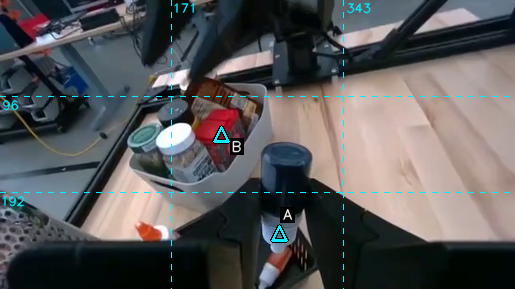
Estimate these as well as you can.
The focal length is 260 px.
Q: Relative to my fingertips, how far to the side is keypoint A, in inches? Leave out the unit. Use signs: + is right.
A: -0.1
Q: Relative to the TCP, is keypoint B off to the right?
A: no
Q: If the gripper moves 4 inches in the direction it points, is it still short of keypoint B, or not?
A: yes
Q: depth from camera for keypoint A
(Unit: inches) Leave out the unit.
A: 4.0
